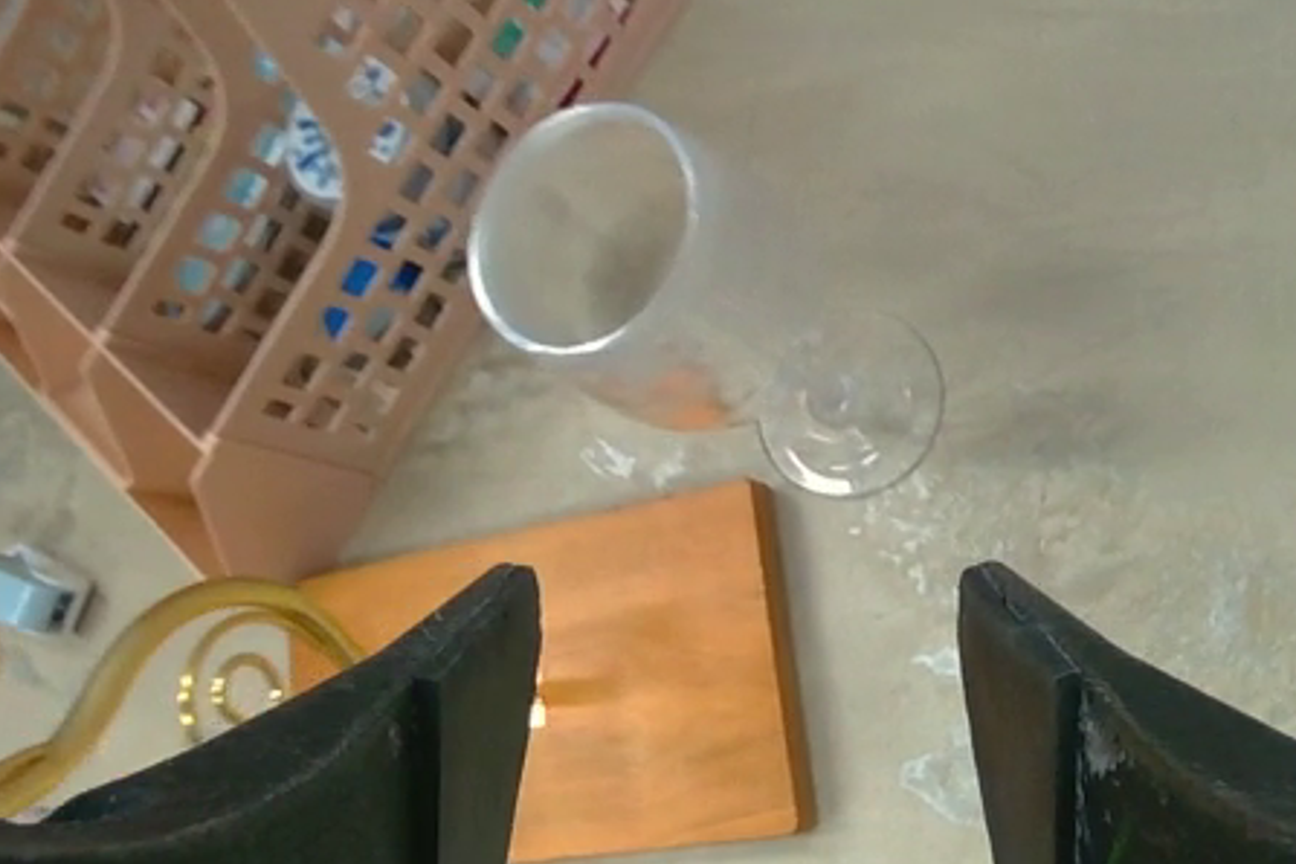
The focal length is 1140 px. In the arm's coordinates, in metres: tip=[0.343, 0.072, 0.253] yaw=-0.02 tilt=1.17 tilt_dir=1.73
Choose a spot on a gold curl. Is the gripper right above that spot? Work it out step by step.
Gold curl: pixel (13, 781)
Spot straight below the gripper: (1056, 671)
Gap right in the image ≈ -0.189 m
Gap up in the image ≈ -0.029 m
Image right, in the arm's axes = (cos(yaw), sin(yaw)) = (cos(-0.02), sin(-0.02)) = (1.000, -0.020)
Image up, in the arm's axes = (-sin(yaw), cos(yaw)) = (0.020, 1.000)
Move = gap right · image right + gap up · image up = -0.189 · (1.000, -0.020) + (-0.029) · (0.020, 1.000) = (-0.190, -0.025) m
New position = tip + move = (0.343, 0.072) + (-0.190, -0.025) = (0.153, 0.047) m
Distance to move = √((-0.190)² + (-0.025)²) = 0.192 m
Lined up (within 0.02 m)? 0.192 ≥ 0.02, so no
